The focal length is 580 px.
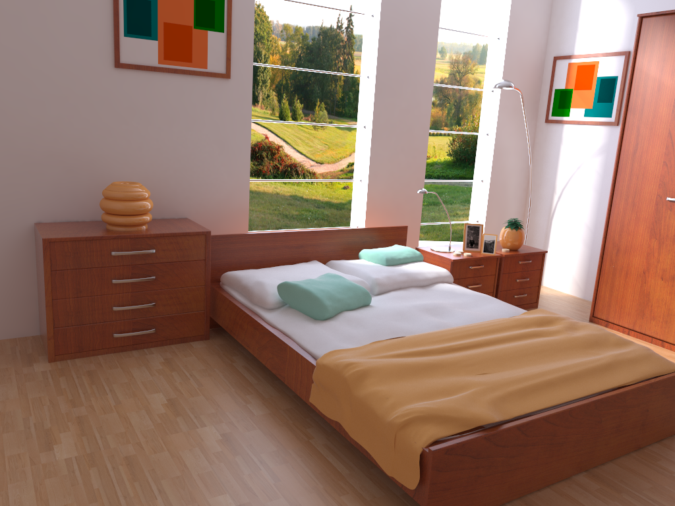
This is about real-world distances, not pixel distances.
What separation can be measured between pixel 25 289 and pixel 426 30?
119 inches

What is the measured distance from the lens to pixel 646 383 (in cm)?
231

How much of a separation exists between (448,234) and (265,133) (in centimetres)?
240

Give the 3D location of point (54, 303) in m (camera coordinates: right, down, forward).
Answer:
(-1.36, 0.24, 2.81)

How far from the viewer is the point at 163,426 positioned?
92.1 inches

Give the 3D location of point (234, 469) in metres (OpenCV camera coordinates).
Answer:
(-0.37, 0.77, 2.09)

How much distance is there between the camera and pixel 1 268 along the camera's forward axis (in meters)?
3.02

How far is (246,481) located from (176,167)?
197 centimetres

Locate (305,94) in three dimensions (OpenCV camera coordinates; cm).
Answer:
(-32, -161, 593)

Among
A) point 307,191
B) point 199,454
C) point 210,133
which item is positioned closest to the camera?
point 199,454

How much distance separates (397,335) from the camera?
266 cm

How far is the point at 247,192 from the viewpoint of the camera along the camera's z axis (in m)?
3.64

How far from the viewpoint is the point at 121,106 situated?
3.15 m

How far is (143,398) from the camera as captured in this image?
255 cm

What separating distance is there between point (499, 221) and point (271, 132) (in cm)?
244

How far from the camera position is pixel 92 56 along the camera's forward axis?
9.93 feet

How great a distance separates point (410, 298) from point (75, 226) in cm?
181

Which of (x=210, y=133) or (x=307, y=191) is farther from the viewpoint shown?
(x=307, y=191)

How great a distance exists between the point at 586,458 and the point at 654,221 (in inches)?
78.1

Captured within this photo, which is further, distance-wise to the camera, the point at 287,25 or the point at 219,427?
the point at 287,25

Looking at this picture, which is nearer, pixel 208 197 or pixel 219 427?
pixel 219 427

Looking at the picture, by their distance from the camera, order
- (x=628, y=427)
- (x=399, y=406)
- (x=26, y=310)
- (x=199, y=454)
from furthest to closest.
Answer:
(x=26, y=310)
(x=628, y=427)
(x=199, y=454)
(x=399, y=406)

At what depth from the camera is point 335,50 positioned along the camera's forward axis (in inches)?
234
